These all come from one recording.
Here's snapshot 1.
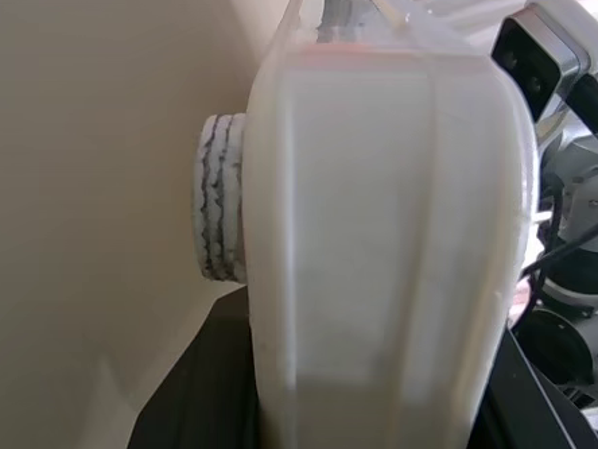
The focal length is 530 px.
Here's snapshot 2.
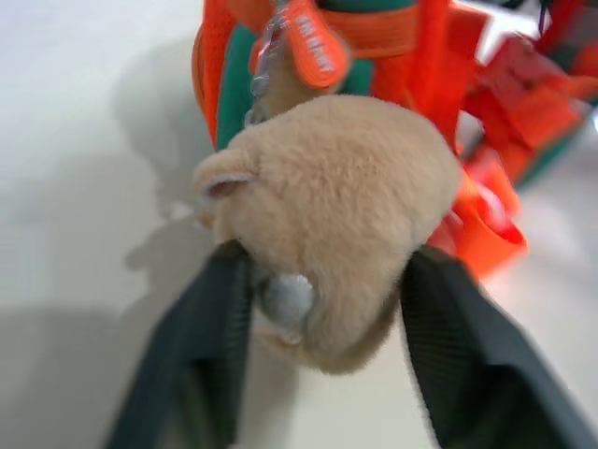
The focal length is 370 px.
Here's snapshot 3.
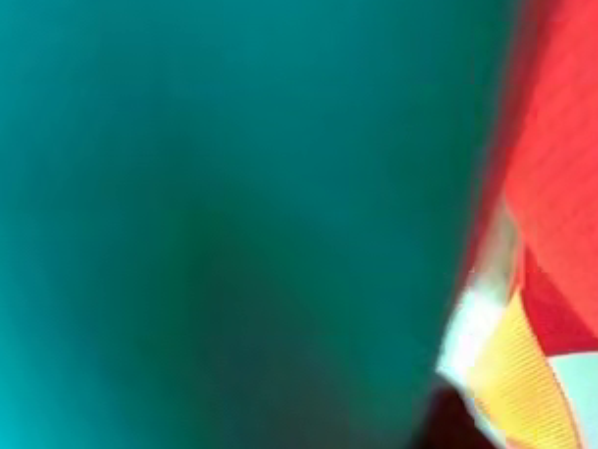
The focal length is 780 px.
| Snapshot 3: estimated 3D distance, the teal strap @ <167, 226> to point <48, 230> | 0.8 cm. |
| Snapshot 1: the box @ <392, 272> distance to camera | 5.6 cm. |
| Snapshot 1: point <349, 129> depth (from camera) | 5.6 cm. |
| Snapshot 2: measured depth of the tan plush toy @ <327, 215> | 8.0 cm. |
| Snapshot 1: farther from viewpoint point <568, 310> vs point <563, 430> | Point <568, 310>. |
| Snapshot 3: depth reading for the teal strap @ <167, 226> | 5.3 cm. |
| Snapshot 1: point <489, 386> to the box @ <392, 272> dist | 2.1 cm. |
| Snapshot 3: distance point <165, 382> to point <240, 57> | 2.3 cm. |
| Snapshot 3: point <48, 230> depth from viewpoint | 5.1 cm. |
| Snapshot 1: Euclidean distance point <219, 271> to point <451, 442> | 3.6 cm. |
